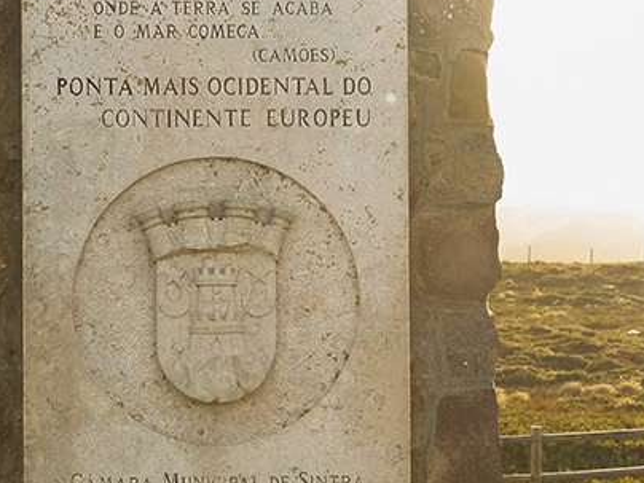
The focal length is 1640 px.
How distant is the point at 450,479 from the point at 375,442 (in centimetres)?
26

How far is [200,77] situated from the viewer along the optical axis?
4759 mm

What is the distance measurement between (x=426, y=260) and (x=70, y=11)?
1.27 m

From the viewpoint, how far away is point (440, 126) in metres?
4.92

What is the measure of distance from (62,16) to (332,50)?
2.59ft

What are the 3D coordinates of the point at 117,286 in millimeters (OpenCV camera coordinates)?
(-590, 128, 4700)

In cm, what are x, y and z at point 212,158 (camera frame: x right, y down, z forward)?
(-31, -24, 474)

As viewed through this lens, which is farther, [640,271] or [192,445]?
[640,271]

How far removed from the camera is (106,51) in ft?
15.6

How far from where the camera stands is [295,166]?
477 centimetres

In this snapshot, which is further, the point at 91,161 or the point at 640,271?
the point at 640,271

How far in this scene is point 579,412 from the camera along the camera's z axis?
25.4m

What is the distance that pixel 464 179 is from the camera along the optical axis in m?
4.92

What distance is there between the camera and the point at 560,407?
2656cm

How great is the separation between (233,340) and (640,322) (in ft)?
118

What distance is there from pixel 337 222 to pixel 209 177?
392 millimetres

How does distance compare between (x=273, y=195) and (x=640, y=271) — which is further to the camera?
(x=640, y=271)

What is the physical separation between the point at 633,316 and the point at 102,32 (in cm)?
3767

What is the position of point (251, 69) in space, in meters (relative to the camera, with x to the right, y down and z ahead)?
(-0.21, -0.50, 4.78)

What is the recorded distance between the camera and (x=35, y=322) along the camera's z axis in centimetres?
466

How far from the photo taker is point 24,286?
4.65m
